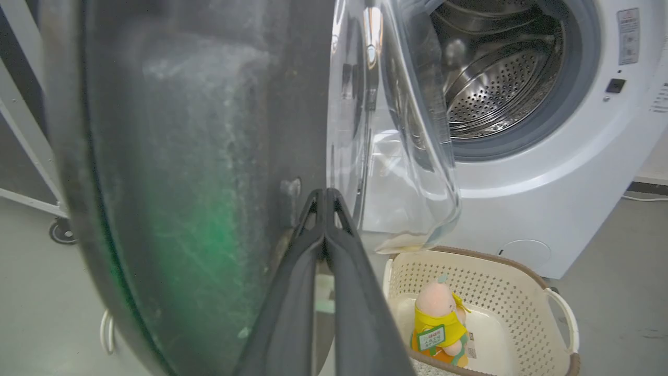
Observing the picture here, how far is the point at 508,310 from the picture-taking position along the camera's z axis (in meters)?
0.522

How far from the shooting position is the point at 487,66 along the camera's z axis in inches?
28.46

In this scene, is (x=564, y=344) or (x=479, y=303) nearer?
(x=564, y=344)

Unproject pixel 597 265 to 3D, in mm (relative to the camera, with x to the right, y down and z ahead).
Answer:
(731, 228, 657)

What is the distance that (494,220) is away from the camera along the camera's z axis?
55.3 centimetres

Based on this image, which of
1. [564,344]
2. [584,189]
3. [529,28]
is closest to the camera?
[564,344]

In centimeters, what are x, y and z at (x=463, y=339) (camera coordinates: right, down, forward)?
(23.5, 28.1, 44.2)

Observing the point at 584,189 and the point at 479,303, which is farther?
the point at 479,303

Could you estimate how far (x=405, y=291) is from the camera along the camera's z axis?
57.4 centimetres

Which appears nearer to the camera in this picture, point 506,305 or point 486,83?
point 506,305

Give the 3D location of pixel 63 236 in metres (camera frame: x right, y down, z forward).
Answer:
(-0.797, 0.162, 0.723)

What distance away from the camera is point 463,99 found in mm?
786

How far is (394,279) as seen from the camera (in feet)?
1.701

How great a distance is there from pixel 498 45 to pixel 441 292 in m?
0.684

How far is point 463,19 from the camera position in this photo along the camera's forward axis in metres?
0.660

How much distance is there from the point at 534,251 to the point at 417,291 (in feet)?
0.946

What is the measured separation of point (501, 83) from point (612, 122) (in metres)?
0.363

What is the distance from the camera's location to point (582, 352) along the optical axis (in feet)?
1.585

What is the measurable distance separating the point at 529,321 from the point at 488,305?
0.089m

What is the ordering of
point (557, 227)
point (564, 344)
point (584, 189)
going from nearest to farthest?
point (564, 344) < point (584, 189) < point (557, 227)

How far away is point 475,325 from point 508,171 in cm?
33.5

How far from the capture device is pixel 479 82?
2.454 feet

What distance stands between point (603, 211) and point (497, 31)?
0.511 meters
